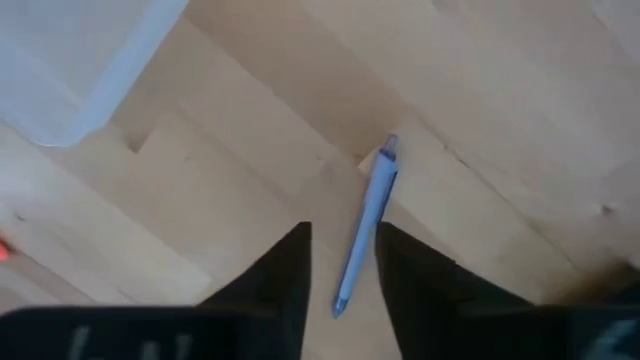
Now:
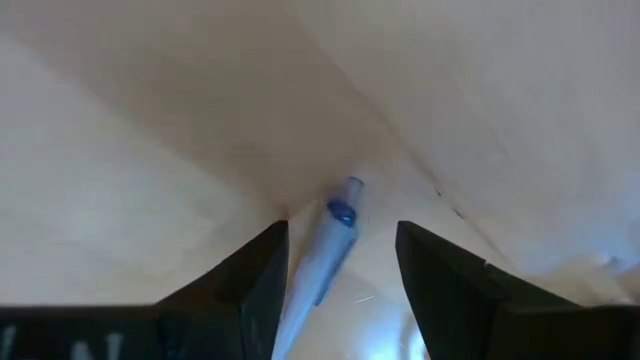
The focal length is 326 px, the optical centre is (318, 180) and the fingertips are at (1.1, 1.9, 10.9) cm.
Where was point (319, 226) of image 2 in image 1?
[375, 166]
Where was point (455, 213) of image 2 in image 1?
[459, 161]
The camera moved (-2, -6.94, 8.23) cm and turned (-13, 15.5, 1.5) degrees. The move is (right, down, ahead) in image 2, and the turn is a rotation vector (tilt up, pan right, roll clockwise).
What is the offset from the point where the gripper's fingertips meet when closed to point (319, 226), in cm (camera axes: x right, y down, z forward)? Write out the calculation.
Same point in image 1: (375, 166)
Lens distortion: small
Without the rotation = (375, 166) rotated by (13, -15.5, -1.5) degrees = (285, 90)
Shift in y = 90 - 226 = -136 px
Pixels from centre = 90 - 180 = -90 px
Depth = (focal length · move down - pixels from centre · move ahead) / shift = (326 · (-6.94) - (-90) · 8.23) / (-136) = (-2262.44 - (-740.7)) / (-136) = -1521.74 / (-136) = 11.2 cm
Right of the camera = (x - centre x) · depth / focal length = (319 - 318) · 11.2 / 326 = 0.0 cm
Down from the camera = (y - centre y) · depth / focal length = (226 - 180) · 11.2 / 326 = 1.6 cm
From the fingertips = (right, down, depth) - fingertips = (0.0, 1.6, 11.2) - (1.1, 1.9, 10.9) = (-1.1, -0.3, 0.3) cm
Between the fingers? yes
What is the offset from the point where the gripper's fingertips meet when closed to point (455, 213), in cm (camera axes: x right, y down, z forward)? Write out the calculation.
Same point in image 1: (459, 161)
Lens distortion: small
Without the rotation = (459, 161) rotated by (13, -15.5, -1.5) degrees = (365, 86)
Shift in y = 86 - 213 = -127 px
Pixels from centre = 86 - 180 = -94 px
Depth = (focal length · move down - pixels from centre · move ahead) / shift = (326 · (-6.94) - (-94) · 8.23) / (-127) = (-2262.44 - (-773.62)) / (-127) = -1488.82 / (-127) = 11.7 cm
Right of the camera = (x - centre x) · depth / focal length = (455 - 318) · 11.7 / 326 = 4.9 cm
Down from the camera = (y - centre y) · depth / focal length = (213 - 180) · 11.7 / 326 = 1.2 cm
From the fingertips = (right, down, depth) - fingertips = (4.9, 1.2, 11.7) - (1.1, 1.9, 10.9) = (3.8, -0.7, 0.8) cm
Between the fingers? maybe
